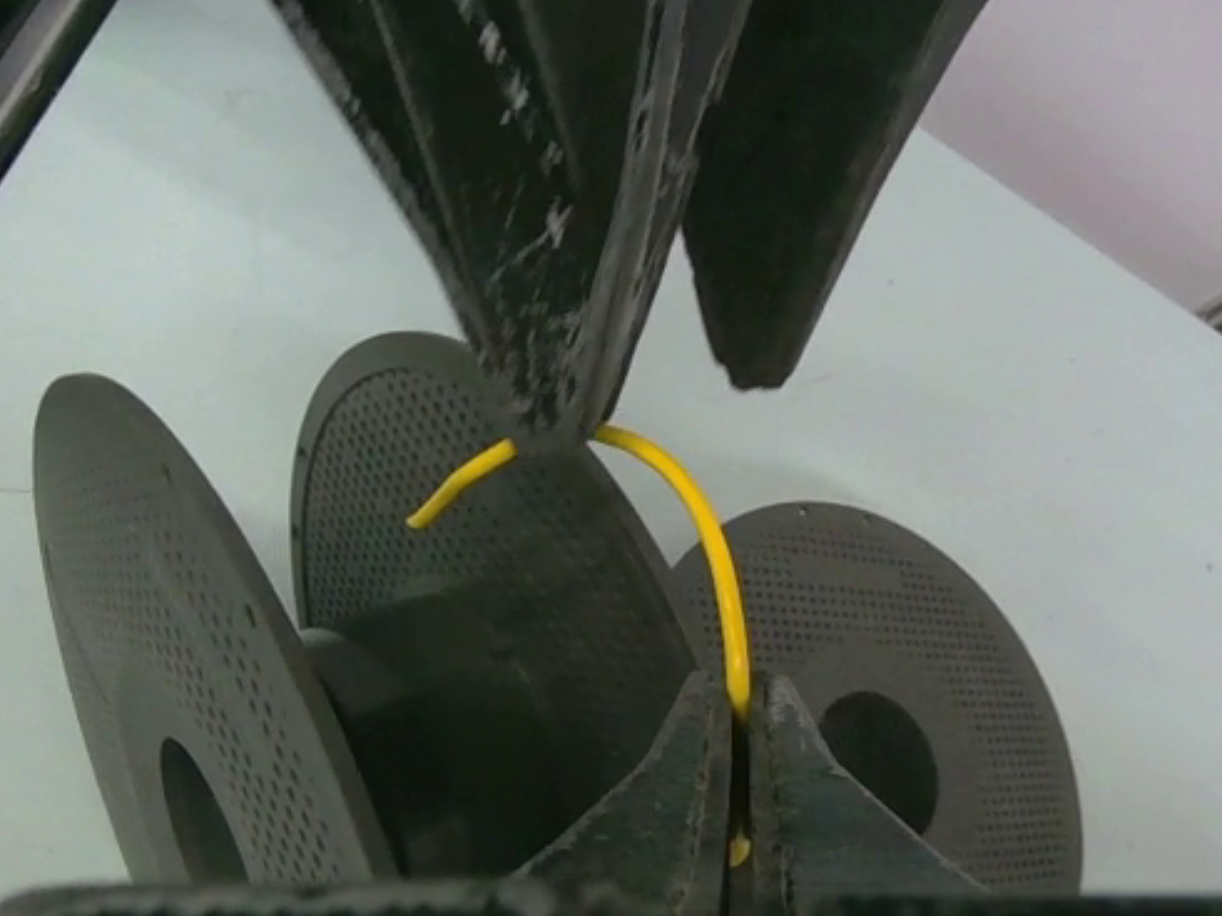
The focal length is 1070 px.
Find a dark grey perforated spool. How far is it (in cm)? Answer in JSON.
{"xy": [872, 623], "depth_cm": 38.8}
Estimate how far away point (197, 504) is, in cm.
15.8
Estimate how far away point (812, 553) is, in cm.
38.4
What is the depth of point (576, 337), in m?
0.133
